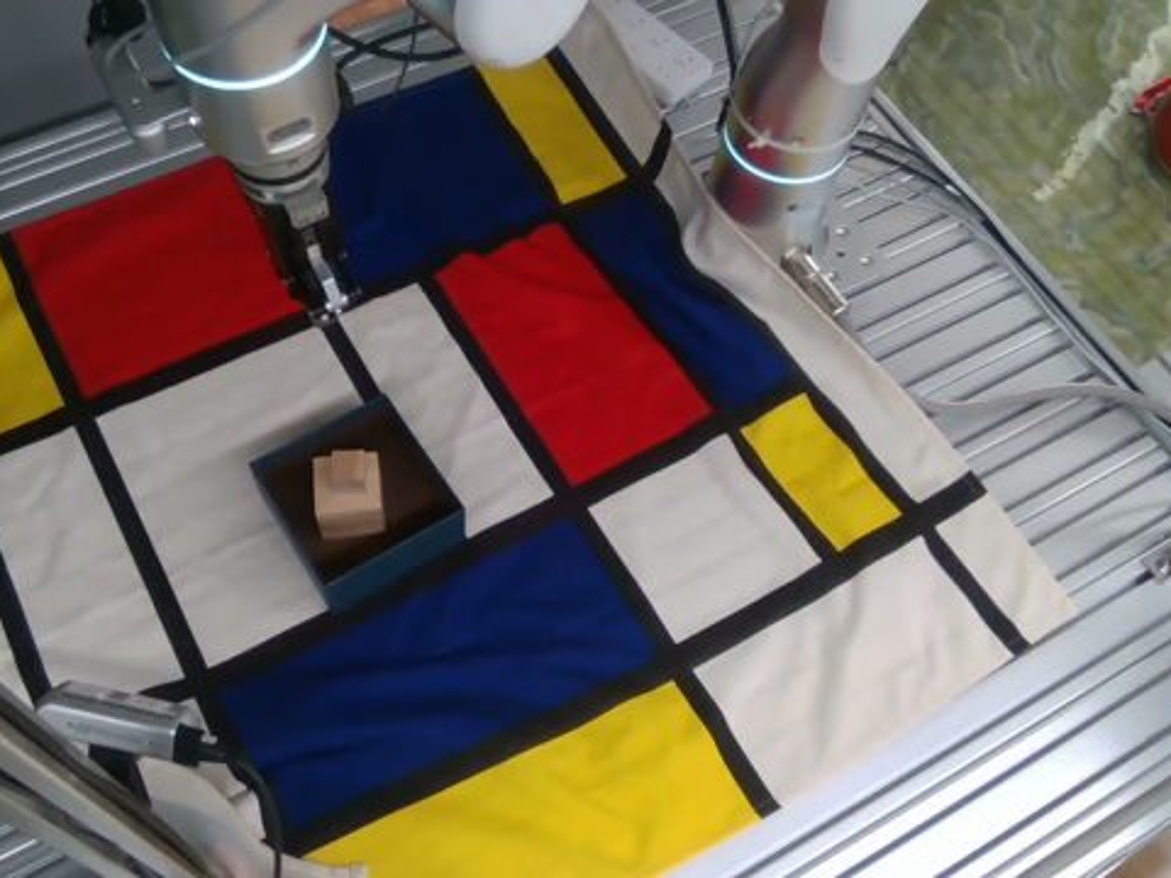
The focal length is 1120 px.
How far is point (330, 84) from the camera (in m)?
0.719
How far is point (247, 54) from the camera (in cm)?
64.5
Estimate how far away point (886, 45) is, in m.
0.950
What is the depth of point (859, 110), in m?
1.023
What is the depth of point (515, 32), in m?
0.616
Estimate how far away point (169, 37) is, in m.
0.648
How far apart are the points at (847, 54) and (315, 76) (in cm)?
47.7
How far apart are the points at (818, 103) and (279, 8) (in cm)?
54.7
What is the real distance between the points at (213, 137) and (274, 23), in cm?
10.8
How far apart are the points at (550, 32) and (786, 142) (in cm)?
47.0
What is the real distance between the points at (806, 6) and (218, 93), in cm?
50.0
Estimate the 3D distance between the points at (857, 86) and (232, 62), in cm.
58.2
